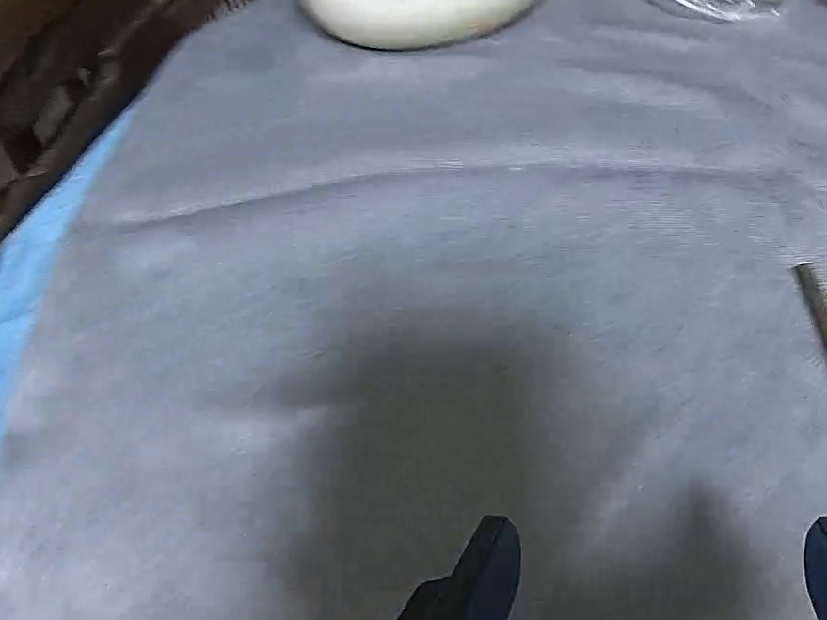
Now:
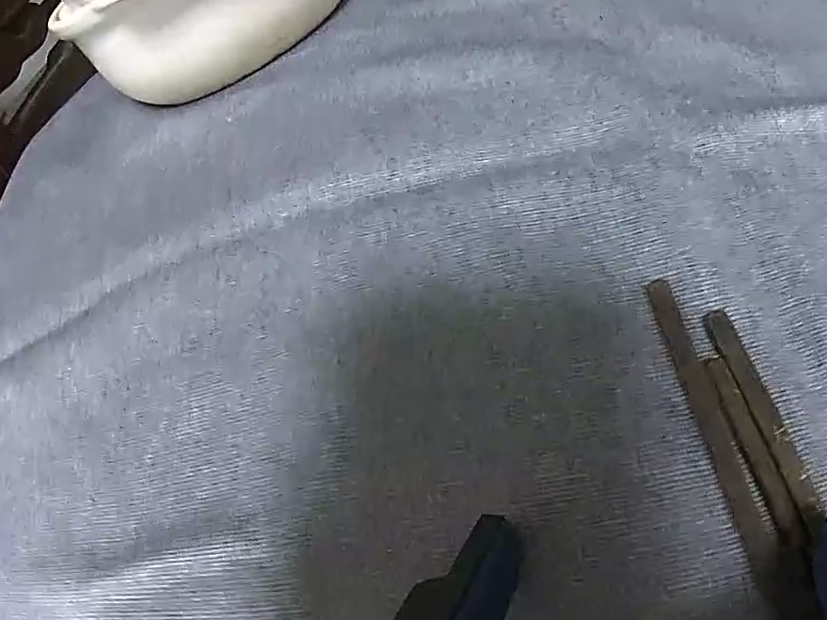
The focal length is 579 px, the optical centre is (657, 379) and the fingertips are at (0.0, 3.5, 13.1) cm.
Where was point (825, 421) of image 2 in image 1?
out of view
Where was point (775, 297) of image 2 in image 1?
out of view
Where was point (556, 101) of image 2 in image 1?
[728, 134]
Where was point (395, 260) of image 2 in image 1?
[625, 218]
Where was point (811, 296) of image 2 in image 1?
out of view
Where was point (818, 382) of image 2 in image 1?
out of view
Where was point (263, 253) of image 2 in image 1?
[508, 186]
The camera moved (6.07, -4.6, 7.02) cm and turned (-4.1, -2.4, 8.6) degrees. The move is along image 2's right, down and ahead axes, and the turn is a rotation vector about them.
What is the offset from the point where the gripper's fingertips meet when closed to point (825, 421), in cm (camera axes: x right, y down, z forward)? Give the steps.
In image 1: out of view, so can't triangulate
Depth by eye ≈ 14.1 cm
Right of the camera = (x − centre x) × depth ÷ focal length = (825 − 657) × 14.1 ÷ 579 = 4.1 cm
Down from the camera = (y − centre y) × depth ÷ focal length = (421 − 379) × 14.1 ÷ 579 = 1.0 cm
From the fingertips = (right, down, depth) − fingertips = (4.1, 1.0, 14.1) − (0.0, 3.5, 13.1) = (4.1, -2.5, 1.0) cm
Between the fingers? no
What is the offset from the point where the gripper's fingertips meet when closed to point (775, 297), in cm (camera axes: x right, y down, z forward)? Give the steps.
In image 1: out of view, so can't triangulate
Depth by eye ≈ 15.4 cm
Right of the camera = (x − centre x) × depth ÷ focal length = (775 − 657) × 15.4 ÷ 579 = 3.1 cm
Down from the camera = (y − centre y) × depth ÷ focal length = (297 − 379) × 15.4 ÷ 579 = -2.2 cm
From the fingertips = (right, down, depth) − fingertips = (3.1, -2.2, 15.4) − (0.0, 3.5, 13.1) = (3.1, -5.7, 2.3) cm
Between the fingers? no
